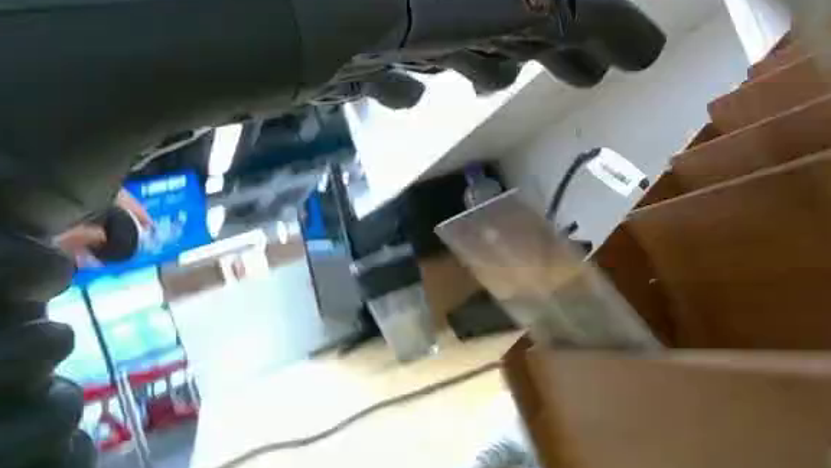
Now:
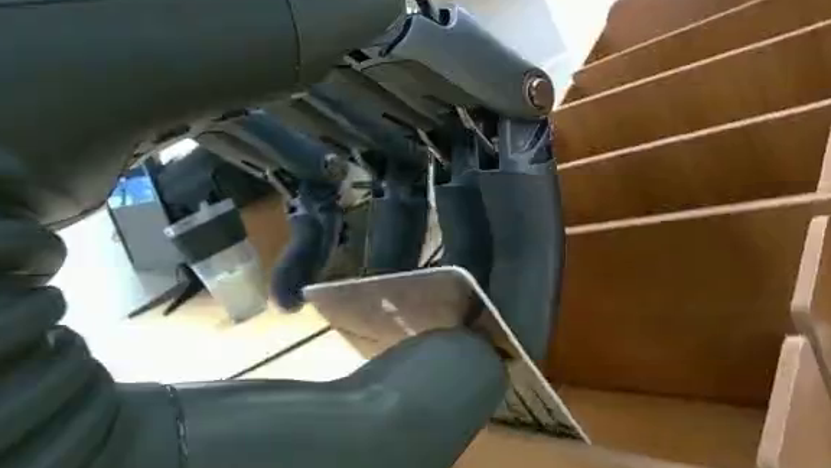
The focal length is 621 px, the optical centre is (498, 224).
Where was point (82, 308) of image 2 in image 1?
[274, 342]
